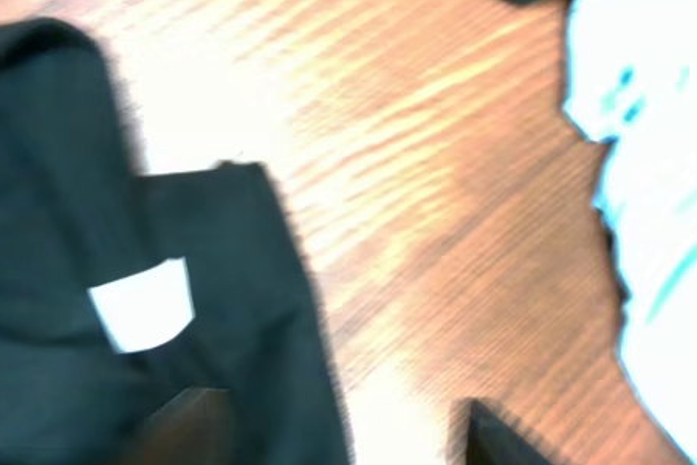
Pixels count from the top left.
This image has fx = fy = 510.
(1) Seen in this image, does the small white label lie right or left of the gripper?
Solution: left
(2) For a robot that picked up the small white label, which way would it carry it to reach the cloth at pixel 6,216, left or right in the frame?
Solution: left
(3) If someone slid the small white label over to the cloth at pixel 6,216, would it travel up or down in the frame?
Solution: up
